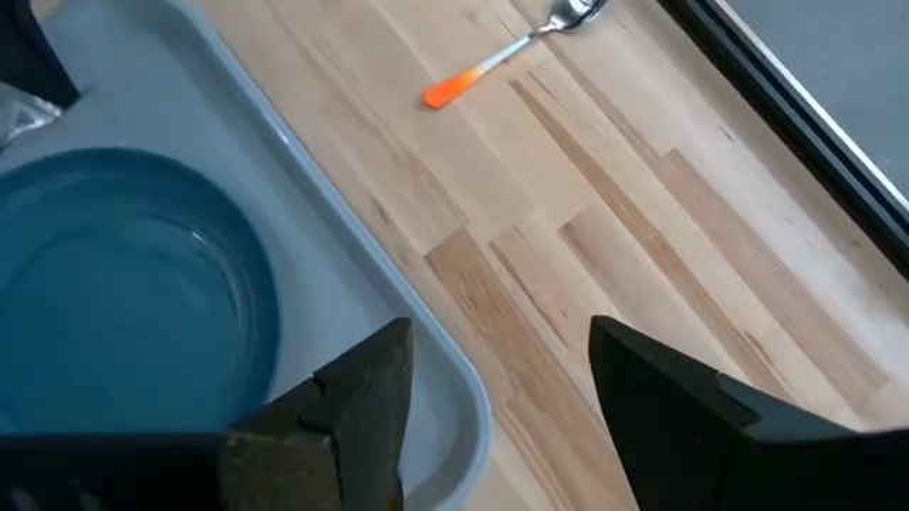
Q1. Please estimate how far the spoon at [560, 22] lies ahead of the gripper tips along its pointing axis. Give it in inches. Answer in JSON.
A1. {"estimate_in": 12.2}

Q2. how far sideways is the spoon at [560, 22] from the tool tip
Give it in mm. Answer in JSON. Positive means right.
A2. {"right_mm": 66}

